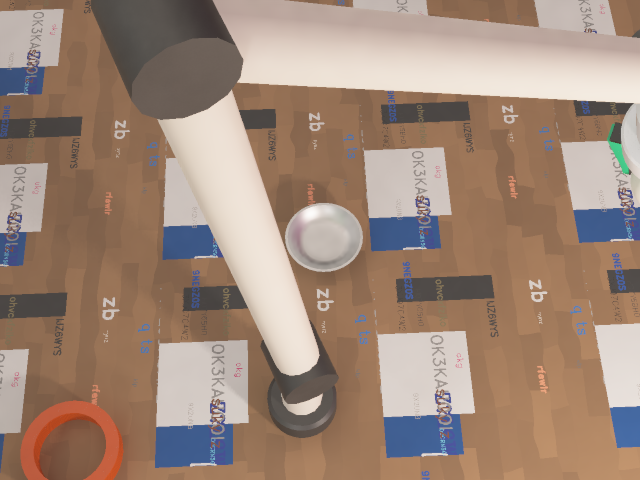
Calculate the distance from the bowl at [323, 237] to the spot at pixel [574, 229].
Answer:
Looks like 300 mm.
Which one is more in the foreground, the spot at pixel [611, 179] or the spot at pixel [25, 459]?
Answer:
Looks like the spot at pixel [25, 459].
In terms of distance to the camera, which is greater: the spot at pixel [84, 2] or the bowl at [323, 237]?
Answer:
The spot at pixel [84, 2] is further.
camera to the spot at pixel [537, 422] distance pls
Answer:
It's roughly 1057 mm from the lens.
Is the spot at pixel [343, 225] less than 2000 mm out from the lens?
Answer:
yes
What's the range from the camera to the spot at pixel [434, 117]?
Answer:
Depth: 1242 mm.
